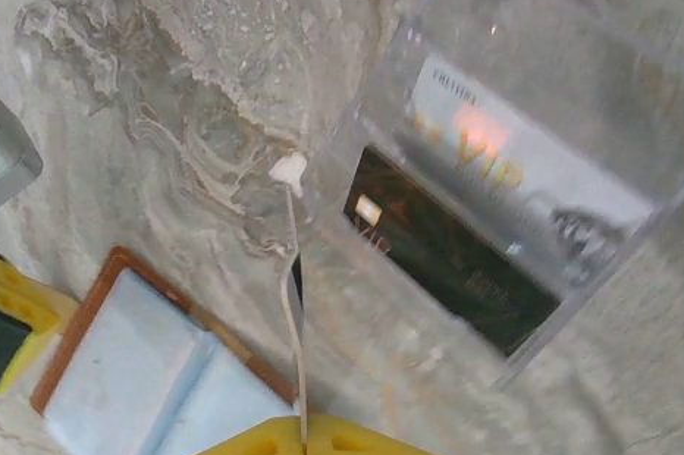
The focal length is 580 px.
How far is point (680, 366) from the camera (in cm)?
20.2
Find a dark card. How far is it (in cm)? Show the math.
Location: (445, 264)
Opposite edges: (353, 182), (534, 329)
Span in the image = √((534 - 353)² + (329 - 182)²) = 233 px
Real span ≈ 8.5 cm
Depth = focal length × real span / span in the image = 580 × 8.5 / 233 = 21.2 cm
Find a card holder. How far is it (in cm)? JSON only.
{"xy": [146, 367], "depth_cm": 27.9}
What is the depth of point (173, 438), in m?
0.270
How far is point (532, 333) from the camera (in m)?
0.195
